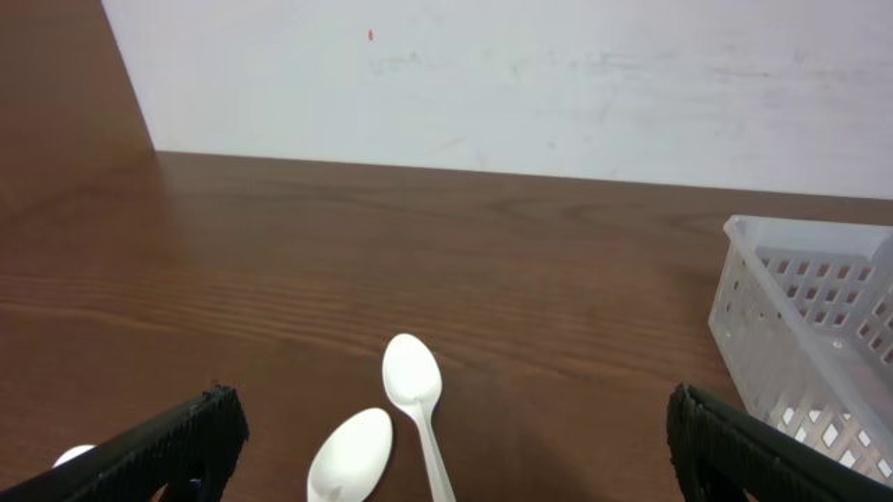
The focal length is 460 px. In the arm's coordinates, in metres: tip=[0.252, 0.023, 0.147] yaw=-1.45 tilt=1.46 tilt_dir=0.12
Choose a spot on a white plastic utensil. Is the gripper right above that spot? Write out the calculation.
White plastic utensil: at (349, 465)
Spot straight below the gripper: below the picture
Gap right in the picture ~ -0.051 m
Gap up in the picture ~ 0.086 m
Picture right, in the arm's axes = (cos(yaw), sin(yaw)) = (cos(-1.45), sin(-1.45)) = (0.121, -0.993)
Picture up, in the arm's axes = (-sin(yaw), cos(yaw)) = (0.993, 0.121)
Move = gap right * picture right + gap up * picture up = -0.051 * (0.121, -0.993) + 0.086 * (0.993, 0.121) = (0.079, 0.061) m
Target = tip + move = (0.252, 0.023) + (0.079, 0.061) = (0.331, 0.084) m
Length of the move = sqrt(0.079**2 + 0.061**2) = 0.100 m
Lined up (within 0.02 m)? 0.100 >= 0.02, so no
